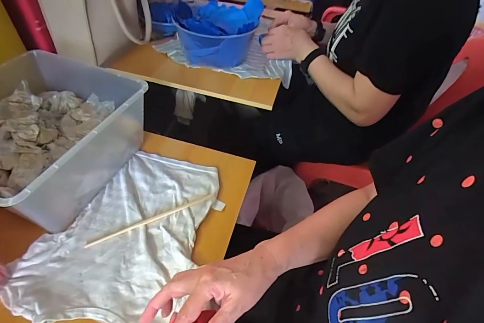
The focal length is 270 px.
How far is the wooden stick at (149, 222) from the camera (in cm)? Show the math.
Opposite edges: (84, 245), (215, 194)
True size ≈ 24.2 cm
Size in pixels = √((215 - 84)² + (245 - 194)²) = 141 px
Distance = focal length · true size / size in pixels = 270 · 24.2 / 141 = 46.3 cm
